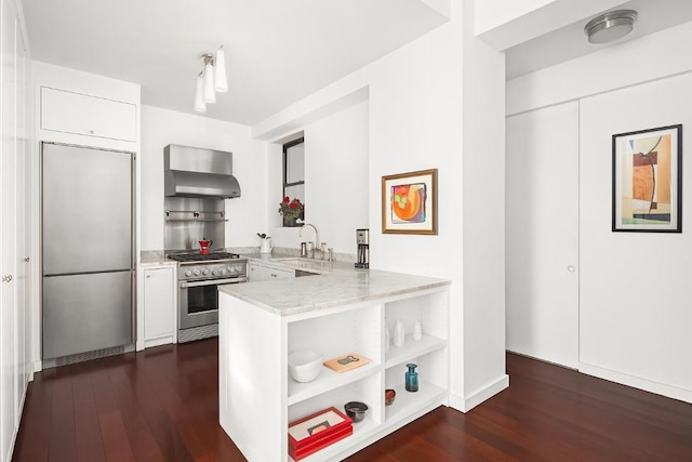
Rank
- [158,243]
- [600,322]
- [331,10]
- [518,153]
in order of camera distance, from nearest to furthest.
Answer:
[331,10]
[600,322]
[518,153]
[158,243]

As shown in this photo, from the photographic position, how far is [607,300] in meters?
3.02

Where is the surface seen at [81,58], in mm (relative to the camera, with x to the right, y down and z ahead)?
(-2328, -1514, 3188)

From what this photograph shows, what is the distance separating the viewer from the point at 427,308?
272 cm

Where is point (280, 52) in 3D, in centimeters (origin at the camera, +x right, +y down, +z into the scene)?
(-55, -151, 306)

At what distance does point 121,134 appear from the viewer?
12.0ft

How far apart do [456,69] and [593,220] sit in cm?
179

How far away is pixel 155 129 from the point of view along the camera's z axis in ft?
14.8

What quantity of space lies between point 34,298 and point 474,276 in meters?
3.69

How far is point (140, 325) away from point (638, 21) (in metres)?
5.02

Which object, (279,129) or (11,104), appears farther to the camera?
(279,129)

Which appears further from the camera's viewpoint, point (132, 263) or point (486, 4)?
point (132, 263)

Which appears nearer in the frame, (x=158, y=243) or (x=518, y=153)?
(x=518, y=153)

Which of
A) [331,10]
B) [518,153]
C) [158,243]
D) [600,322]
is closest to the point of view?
[331,10]

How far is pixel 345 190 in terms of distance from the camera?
13.6ft

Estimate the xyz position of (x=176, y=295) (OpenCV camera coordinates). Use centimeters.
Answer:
(-186, 71, 397)

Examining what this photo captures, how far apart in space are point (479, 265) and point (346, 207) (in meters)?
1.85

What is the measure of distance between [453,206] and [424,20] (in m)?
1.32

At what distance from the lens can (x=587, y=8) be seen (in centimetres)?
216

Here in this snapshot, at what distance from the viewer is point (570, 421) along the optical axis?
7.71 ft

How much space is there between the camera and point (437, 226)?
265 centimetres

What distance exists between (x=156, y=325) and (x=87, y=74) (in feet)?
8.46

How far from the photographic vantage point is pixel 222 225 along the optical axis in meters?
5.04
